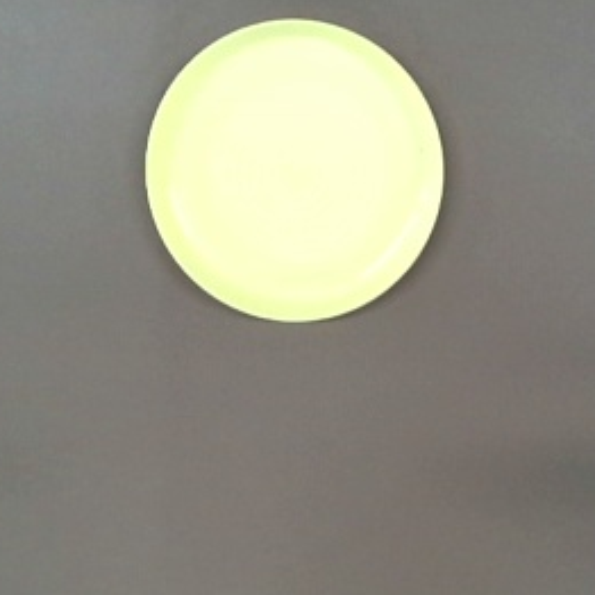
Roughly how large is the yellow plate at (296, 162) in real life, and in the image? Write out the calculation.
True span ≈ 18.6 cm
Edge pixels: (294, 21), (294, 321)
Apparent span = 321 − 21 = 300 px
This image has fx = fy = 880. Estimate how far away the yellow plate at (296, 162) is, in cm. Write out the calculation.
Depth = focal length × true span ÷ apparent span = 880 × 18.6 ÷ 300 = 54.6 cm
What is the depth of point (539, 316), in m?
0.583
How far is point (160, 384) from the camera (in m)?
0.595
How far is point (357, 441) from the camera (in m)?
0.603
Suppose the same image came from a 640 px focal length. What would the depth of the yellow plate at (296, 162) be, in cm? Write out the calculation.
Depth = focal length × true span ÷ apparent span = 640 × 18.6 ÷ 300 = 39.7 cm
